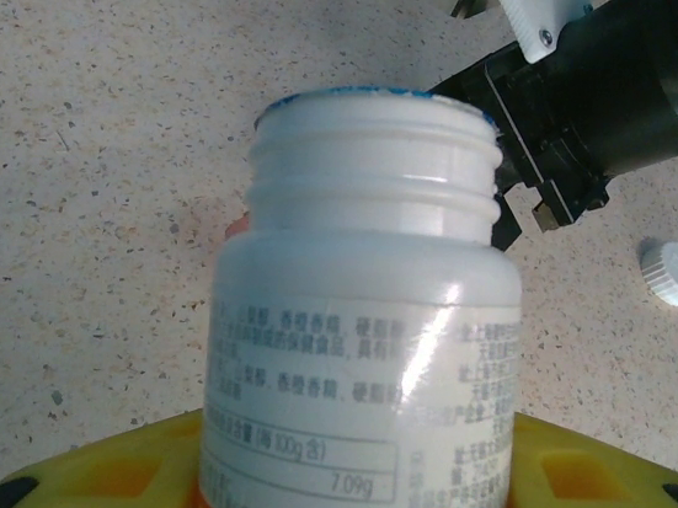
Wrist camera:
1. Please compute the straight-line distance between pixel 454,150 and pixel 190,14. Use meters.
Roughly 0.284 m
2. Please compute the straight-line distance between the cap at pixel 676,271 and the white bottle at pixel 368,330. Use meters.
Roughly 0.331 m
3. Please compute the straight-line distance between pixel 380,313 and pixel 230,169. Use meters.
Roughly 0.211 m
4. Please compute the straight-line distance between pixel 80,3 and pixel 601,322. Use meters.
Roughly 0.353 m
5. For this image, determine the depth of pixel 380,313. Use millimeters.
Roughly 54 mm
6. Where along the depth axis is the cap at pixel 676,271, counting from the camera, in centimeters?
Roughly 30.6 cm
